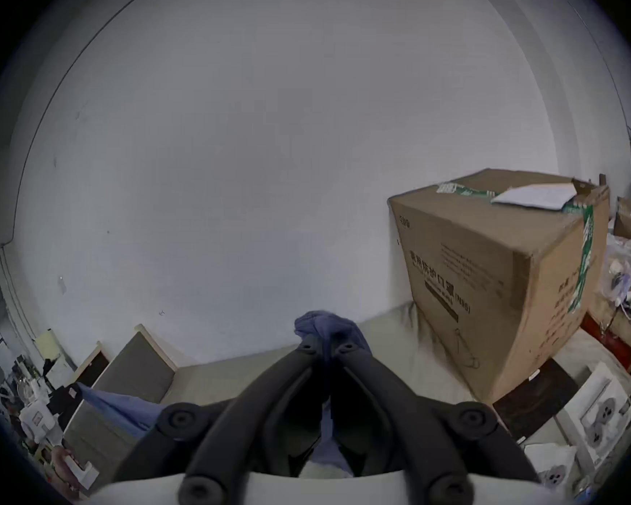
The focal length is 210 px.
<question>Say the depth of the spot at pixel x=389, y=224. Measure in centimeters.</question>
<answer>76.6</answer>
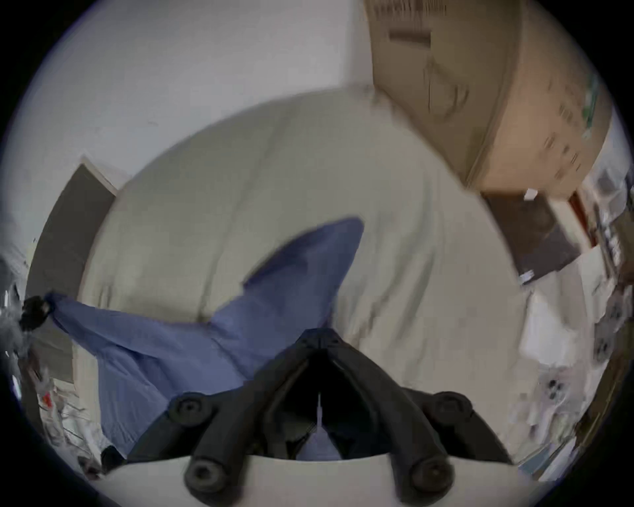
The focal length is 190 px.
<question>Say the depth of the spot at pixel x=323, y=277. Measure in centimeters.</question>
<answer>21.0</answer>
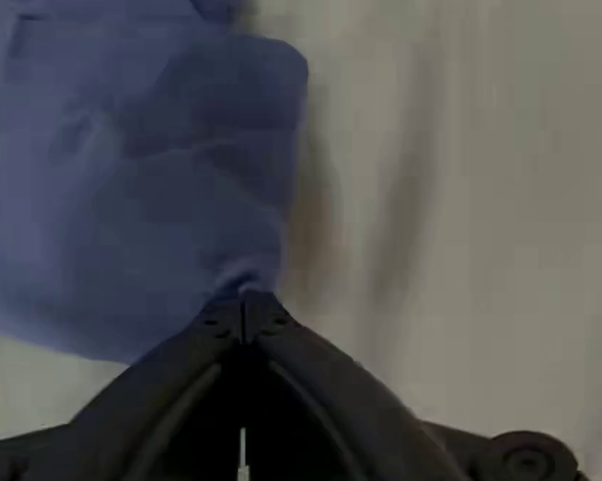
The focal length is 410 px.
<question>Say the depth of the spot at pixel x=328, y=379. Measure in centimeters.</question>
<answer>8.0</answer>
